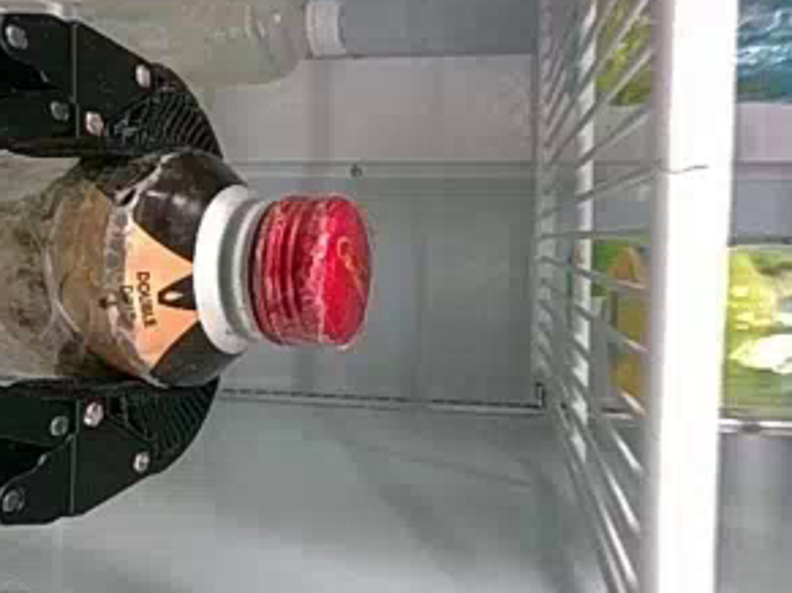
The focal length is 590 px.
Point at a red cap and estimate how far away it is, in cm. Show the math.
Pixel: (314, 246)
Edges: (311, 197), (311, 344)
Size in the image = 344 - 197 = 147 px
True size ~ 3.8 cm
Depth = focal length * true size / size in the image = 590 * 3.8 / 147 = 15.3 cm
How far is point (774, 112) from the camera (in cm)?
43.5
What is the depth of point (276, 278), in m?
0.148
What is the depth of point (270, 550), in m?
0.239
